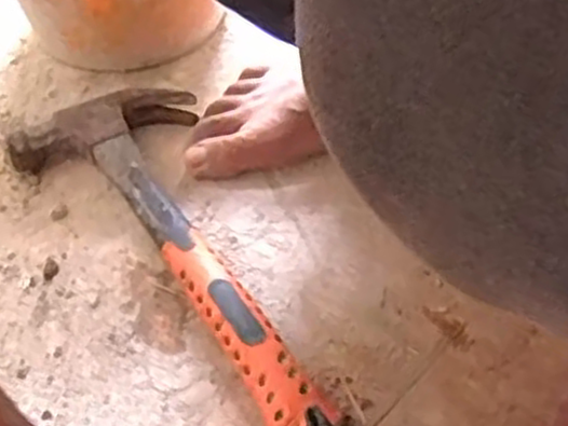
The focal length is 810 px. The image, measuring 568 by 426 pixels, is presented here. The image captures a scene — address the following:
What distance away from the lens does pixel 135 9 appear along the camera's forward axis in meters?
0.575

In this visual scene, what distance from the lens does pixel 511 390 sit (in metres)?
0.426

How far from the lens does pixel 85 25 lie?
1.952 feet

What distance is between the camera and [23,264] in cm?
51.0

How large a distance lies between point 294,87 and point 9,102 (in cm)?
22.3

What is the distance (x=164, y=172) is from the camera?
1.839 feet

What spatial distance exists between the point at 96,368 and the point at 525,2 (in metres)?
0.407

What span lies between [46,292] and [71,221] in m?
0.057

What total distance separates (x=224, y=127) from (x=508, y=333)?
0.231 m

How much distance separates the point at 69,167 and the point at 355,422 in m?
0.273

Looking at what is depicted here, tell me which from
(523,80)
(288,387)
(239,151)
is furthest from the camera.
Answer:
(239,151)

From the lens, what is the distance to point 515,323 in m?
0.456

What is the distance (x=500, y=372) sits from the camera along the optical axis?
43.6 cm

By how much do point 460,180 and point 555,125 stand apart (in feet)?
0.057

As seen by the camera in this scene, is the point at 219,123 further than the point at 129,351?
Yes

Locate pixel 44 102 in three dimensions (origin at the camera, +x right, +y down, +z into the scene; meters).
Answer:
(-0.179, -0.083, 0.616)

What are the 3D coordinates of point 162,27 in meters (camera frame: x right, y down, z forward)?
(-0.089, -0.137, 0.602)

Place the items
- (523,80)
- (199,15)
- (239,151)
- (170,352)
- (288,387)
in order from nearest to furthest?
1. (523,80)
2. (288,387)
3. (170,352)
4. (239,151)
5. (199,15)

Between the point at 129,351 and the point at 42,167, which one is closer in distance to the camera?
the point at 129,351

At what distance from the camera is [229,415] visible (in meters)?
0.430

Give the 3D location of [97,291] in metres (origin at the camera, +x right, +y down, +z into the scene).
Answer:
(-0.112, 0.047, 0.492)

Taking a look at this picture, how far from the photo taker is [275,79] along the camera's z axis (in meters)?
0.567
